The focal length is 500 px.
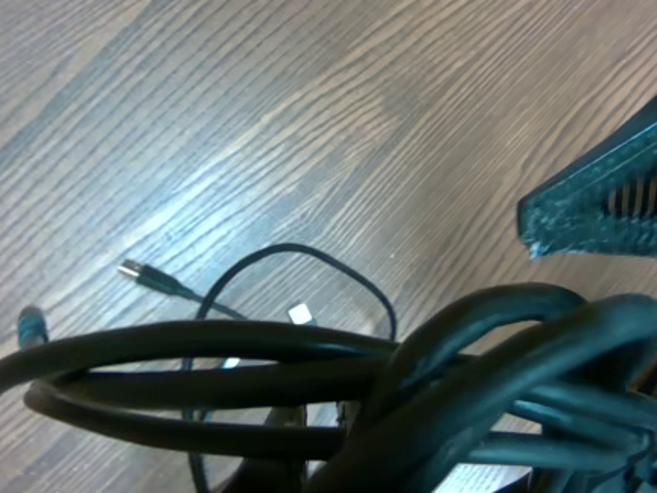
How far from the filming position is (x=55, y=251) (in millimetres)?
325

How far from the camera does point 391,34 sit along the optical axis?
1.305ft

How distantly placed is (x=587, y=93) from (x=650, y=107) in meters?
0.339

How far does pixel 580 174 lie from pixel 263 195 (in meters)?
0.251

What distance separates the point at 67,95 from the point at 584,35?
0.434 meters

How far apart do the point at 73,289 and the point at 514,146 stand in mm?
352

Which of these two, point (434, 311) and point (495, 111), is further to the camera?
point (495, 111)

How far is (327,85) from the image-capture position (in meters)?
0.380

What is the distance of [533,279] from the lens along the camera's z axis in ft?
1.306

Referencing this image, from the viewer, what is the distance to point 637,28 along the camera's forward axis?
1.493 feet

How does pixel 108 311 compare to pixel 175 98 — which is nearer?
pixel 108 311

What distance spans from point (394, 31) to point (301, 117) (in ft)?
0.364

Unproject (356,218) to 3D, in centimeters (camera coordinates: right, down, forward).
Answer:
(2.1, -2.1, 37.3)

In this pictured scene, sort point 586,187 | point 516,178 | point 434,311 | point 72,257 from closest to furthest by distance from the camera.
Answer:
point 586,187
point 72,257
point 434,311
point 516,178

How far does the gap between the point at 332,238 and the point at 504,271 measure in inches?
5.62

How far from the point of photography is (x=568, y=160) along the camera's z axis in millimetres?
419

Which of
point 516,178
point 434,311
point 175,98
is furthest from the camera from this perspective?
point 516,178

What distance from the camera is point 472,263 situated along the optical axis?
0.388 metres

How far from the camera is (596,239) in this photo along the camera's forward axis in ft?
0.494

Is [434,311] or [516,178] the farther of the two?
[516,178]

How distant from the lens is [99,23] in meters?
0.348

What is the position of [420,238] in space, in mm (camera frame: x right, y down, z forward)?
(71, -7, 382)

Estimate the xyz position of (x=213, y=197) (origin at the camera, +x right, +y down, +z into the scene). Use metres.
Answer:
(-0.081, -0.035, 0.351)
